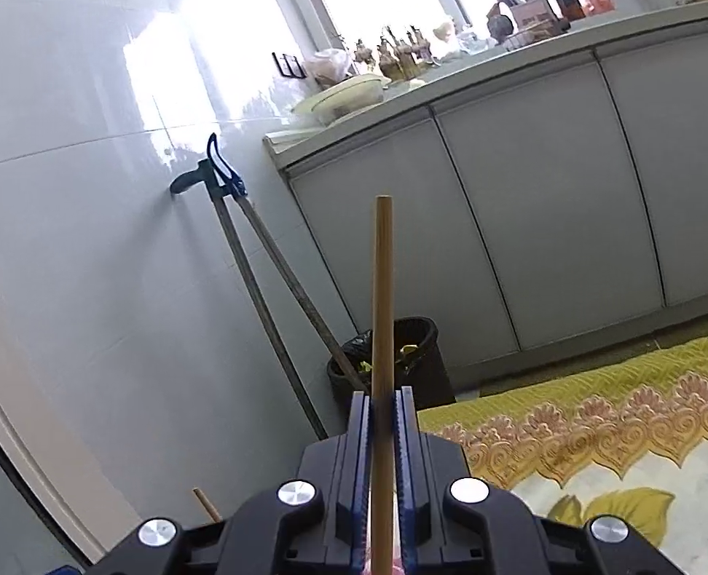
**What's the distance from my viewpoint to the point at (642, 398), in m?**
0.422 m

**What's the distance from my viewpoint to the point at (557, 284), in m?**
1.001 m

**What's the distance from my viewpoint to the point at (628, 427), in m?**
0.399 m

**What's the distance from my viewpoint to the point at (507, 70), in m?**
0.851 m

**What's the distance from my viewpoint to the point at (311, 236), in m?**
1.151 m

